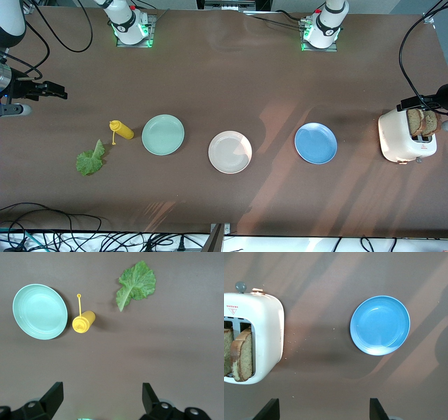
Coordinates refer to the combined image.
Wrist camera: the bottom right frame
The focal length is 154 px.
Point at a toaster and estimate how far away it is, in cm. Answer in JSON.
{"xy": [266, 325], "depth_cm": 36.0}
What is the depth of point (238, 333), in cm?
35.3
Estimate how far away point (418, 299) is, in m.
0.509
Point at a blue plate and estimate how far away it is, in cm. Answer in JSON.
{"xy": [380, 324], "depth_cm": 52.1}
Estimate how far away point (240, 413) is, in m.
0.594
